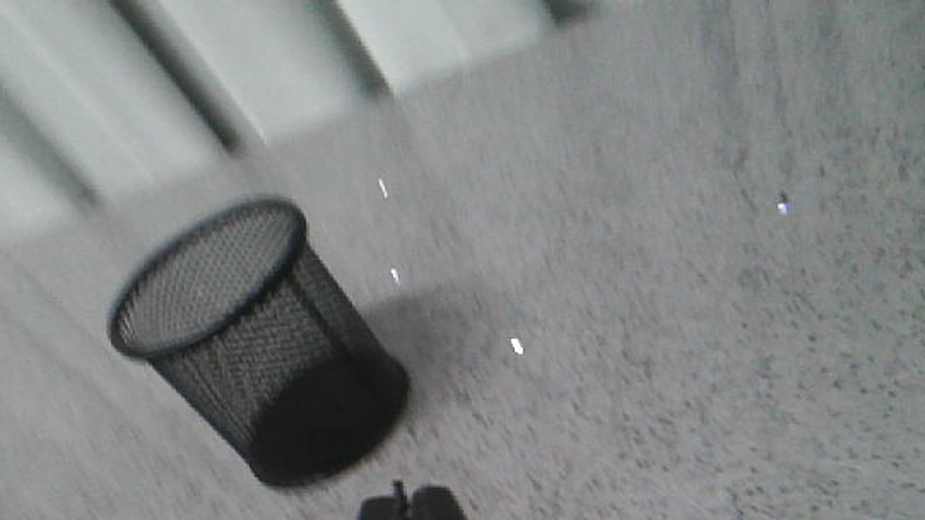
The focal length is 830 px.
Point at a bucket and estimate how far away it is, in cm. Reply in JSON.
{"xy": [259, 348], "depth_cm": 30.9}
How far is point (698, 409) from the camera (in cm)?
29.2
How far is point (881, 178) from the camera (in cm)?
32.9
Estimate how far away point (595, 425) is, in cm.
30.9
